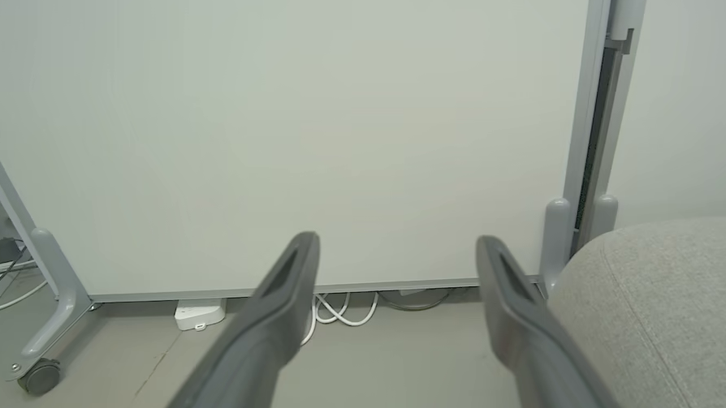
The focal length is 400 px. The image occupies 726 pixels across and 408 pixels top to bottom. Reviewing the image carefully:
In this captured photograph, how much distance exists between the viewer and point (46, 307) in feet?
3.153

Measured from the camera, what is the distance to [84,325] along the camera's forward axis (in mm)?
885

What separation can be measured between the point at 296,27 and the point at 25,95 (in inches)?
17.65

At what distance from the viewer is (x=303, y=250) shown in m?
0.095

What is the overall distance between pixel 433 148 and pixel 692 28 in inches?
15.45

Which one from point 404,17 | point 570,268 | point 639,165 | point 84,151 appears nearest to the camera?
point 570,268

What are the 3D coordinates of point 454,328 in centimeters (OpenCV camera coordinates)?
(17.5, 23.9, 73.8)

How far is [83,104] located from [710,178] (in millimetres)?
1011

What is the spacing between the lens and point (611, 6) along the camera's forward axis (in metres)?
0.510

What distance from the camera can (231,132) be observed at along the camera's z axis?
0.647 meters

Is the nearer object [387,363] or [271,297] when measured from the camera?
[271,297]

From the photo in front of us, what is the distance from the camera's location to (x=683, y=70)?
1.721 ft

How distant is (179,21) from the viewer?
0.577 meters

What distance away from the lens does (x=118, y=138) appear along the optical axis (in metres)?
0.671

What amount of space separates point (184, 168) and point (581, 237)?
27.33 inches

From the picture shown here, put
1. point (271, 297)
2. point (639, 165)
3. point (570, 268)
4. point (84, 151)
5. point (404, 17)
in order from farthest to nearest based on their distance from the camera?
point (84, 151), point (639, 165), point (404, 17), point (570, 268), point (271, 297)

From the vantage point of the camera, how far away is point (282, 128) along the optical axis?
634mm

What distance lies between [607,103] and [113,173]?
2.640 ft

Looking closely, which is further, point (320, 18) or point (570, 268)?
point (320, 18)

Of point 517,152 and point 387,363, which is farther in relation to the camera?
point 387,363

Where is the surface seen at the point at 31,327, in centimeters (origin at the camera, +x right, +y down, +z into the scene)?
(-73.6, 27.4, 90.4)

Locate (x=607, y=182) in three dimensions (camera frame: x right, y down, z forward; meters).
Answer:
(0.405, -0.036, 0.620)

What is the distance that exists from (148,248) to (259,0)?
1.626ft
